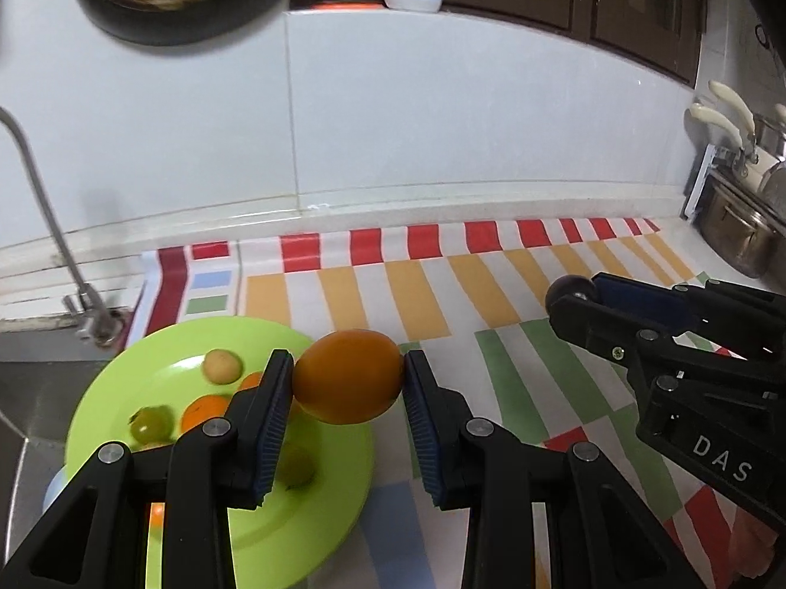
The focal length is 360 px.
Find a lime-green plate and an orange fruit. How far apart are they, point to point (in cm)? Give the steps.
Lime-green plate: pixel (280, 542), depth ≈ 15.9 cm
Orange fruit: pixel (346, 379), depth ≈ 10.1 cm
Offset across the image ≈ 12.8 cm
Depth offset = 15.9 − 10.1 = 5.8 cm
Distance = √(offset across the image² + depth offset²) = √(12.8² + 5.8²) = 14.1 cm
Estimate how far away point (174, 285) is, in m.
0.35
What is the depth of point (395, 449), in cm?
21.9
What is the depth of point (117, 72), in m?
0.25
